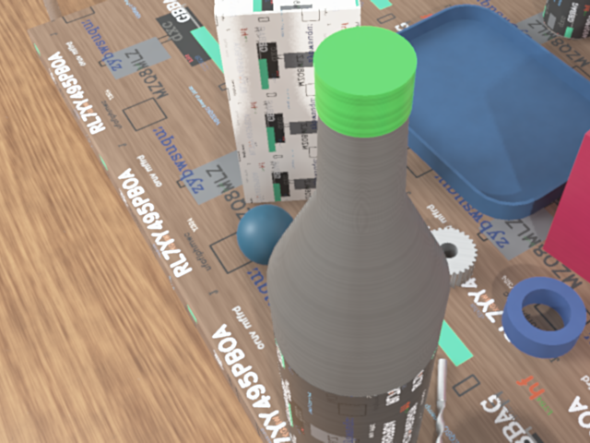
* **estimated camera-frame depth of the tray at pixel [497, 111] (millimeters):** 613
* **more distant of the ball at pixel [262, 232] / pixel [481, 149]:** pixel [481, 149]
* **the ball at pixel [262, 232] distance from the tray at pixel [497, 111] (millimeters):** 240
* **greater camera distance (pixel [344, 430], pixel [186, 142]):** pixel [186, 142]
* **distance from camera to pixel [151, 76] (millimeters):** 663
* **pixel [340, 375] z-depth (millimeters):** 299
